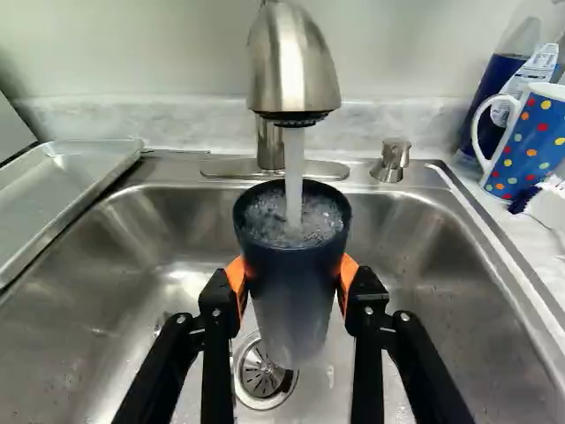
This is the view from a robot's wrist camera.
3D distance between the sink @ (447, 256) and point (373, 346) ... 264 mm
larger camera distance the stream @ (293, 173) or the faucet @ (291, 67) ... the stream
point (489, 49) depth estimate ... 322 mm
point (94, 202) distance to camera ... 318 mm
